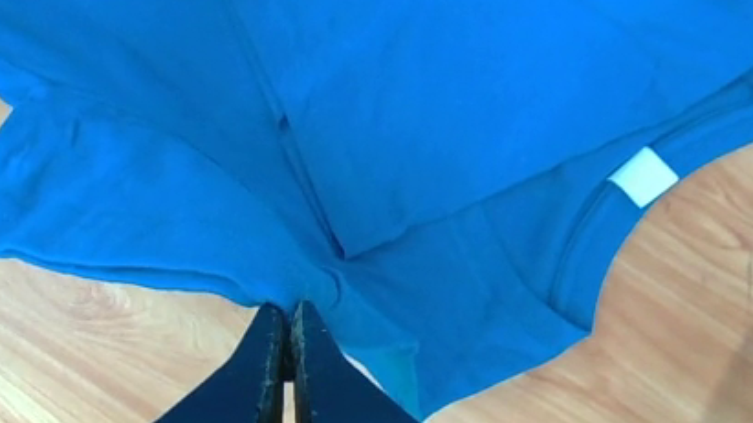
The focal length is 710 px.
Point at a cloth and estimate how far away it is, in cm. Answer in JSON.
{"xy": [332, 46], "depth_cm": 35.2}
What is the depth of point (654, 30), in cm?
34.8
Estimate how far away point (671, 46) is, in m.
0.347
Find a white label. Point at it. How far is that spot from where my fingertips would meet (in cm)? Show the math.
Where the fingertips would meet: at (289, 315), depth ≈ 14.9 cm
White label: at (645, 176), depth ≈ 35.2 cm
Forward = object depth − fingertip depth = 35.2 − 14.9 = 20.3 cm
Right of the fingertips ≈ 17.7 cm
Down from the fingertips ≈ -4.1 cm
Total distance = √(forward² + right² + down²) = √(20.3² + 17.7² + (-4.1)²) = 27.2 cm
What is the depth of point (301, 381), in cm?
10.0
